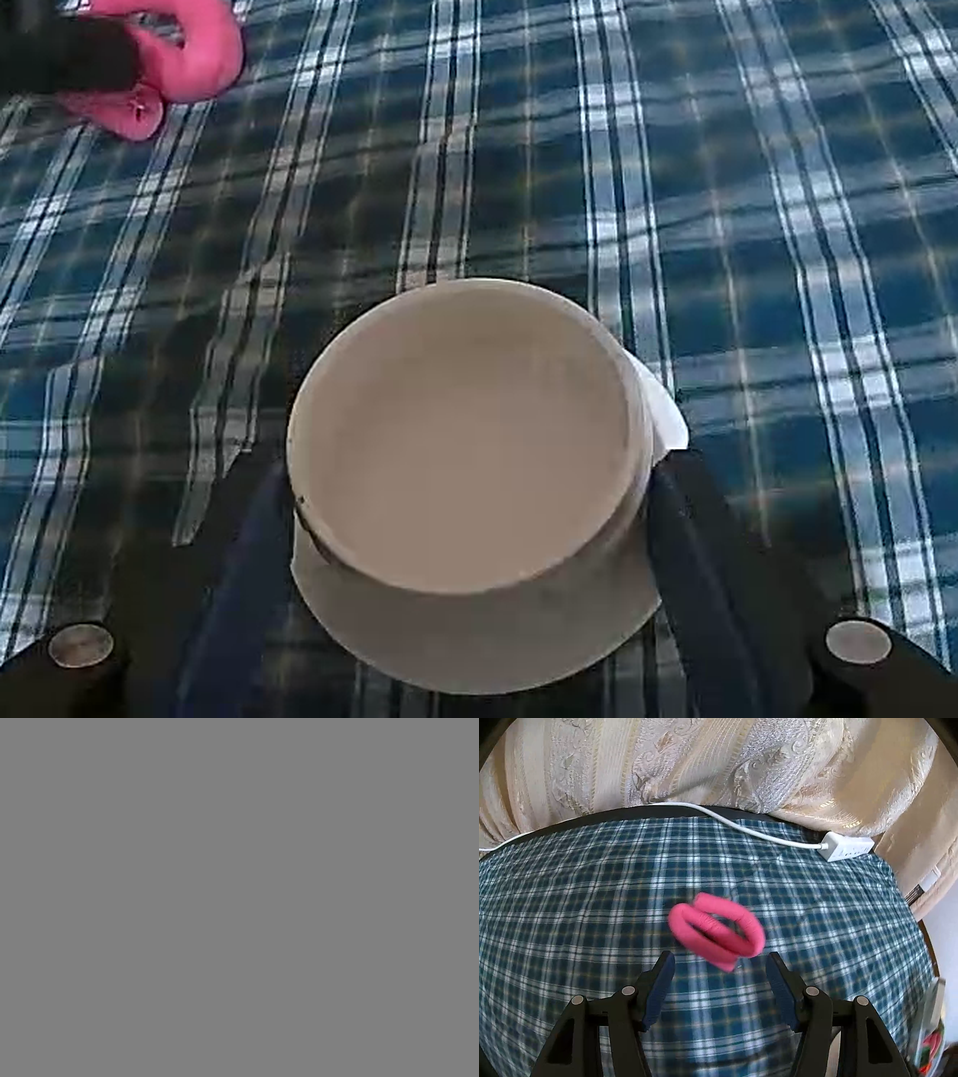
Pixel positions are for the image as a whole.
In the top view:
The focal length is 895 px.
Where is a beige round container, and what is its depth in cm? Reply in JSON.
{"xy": [473, 469], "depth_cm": 11.7}
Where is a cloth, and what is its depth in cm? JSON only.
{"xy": [906, 165], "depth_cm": 16.6}
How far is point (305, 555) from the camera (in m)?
0.119
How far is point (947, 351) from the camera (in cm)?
13.8
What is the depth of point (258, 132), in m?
0.225
